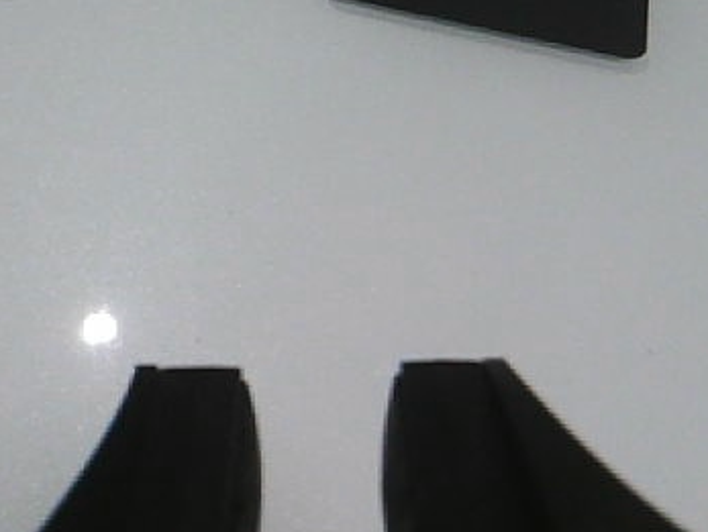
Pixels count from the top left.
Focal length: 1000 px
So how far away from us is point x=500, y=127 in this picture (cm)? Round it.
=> The camera is 46 centimetres from point x=500, y=127.
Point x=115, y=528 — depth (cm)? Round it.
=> About 8 centimetres from the camera.
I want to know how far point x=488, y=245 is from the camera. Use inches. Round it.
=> Estimated at 16 inches.
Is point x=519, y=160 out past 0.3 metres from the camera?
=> yes
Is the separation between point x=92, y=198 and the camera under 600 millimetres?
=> yes
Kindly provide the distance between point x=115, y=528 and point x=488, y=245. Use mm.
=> It comes to 343 millimetres.
